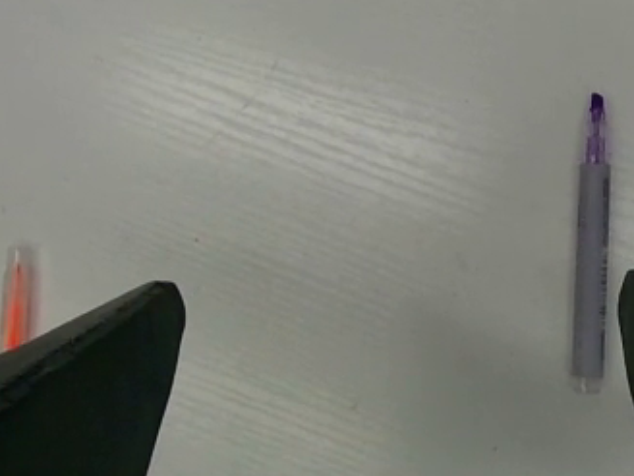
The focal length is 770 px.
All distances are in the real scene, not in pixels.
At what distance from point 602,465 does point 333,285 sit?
11.6 centimetres

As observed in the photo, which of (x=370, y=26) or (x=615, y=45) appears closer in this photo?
(x=615, y=45)

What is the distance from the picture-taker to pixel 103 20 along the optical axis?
0.32 m

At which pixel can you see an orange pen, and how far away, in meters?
[12,295], 0.333 meters

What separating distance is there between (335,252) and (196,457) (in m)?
0.10

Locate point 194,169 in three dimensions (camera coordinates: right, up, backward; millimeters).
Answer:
(-47, 27, -309)

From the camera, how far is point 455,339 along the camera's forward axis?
27.7 cm

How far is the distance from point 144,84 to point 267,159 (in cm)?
6.2

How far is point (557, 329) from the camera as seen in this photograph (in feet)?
0.87

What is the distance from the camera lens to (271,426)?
11.79 inches

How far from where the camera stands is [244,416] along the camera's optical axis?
0.993 ft

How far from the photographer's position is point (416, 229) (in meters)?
0.28

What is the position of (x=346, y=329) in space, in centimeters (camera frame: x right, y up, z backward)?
(1.2, -3.4, -29.0)

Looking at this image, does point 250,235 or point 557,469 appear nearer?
point 557,469

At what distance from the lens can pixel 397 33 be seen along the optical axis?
0.930ft

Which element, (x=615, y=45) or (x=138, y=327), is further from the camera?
(x=615, y=45)

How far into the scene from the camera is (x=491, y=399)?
0.27 m

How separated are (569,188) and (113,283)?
0.18m
